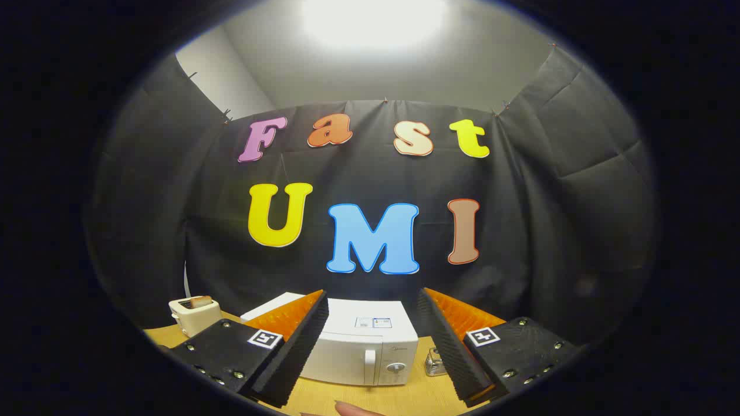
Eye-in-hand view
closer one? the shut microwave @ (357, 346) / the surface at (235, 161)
the shut microwave @ (357, 346)
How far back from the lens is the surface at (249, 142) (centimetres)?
86.5 centimetres
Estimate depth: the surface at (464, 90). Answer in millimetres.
1598 millimetres
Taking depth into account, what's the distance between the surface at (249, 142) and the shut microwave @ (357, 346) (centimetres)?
114.1 centimetres
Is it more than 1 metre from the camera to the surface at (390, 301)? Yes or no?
no
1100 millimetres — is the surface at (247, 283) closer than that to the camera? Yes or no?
yes
